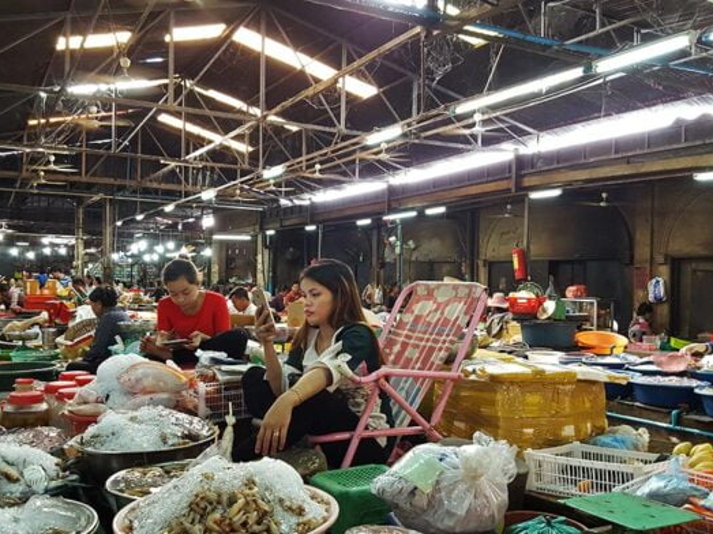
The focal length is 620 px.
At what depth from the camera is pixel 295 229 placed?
23.5 m

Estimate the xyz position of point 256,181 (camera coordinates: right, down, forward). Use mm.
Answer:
(-2825, -2418, 17656)

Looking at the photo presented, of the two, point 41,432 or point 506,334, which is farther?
point 506,334

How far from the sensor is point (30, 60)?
8701 millimetres

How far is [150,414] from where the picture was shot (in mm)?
2630

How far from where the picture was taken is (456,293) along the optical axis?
392cm

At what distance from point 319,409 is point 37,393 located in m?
1.48

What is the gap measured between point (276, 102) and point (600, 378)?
10872mm

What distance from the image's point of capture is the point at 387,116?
514 inches

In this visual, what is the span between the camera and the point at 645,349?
363 inches

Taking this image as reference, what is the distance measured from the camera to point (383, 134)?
9.60 metres

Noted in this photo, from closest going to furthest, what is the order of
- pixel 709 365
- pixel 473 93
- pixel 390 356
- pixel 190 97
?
pixel 390 356 < pixel 709 365 < pixel 473 93 < pixel 190 97

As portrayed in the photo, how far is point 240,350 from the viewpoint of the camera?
4.35m

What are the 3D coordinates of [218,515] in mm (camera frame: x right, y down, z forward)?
(-352, 635, 1589)

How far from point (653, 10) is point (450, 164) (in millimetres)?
6062

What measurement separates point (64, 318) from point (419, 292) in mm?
6383

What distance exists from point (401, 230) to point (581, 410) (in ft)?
46.0

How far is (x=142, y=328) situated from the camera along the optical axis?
207 inches

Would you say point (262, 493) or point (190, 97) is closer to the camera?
point (262, 493)

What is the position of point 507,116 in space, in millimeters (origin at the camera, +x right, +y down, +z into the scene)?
(2744, -2733, 11312)

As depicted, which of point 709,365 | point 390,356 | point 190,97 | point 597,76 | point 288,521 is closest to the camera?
point 288,521

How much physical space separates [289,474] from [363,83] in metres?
10.5
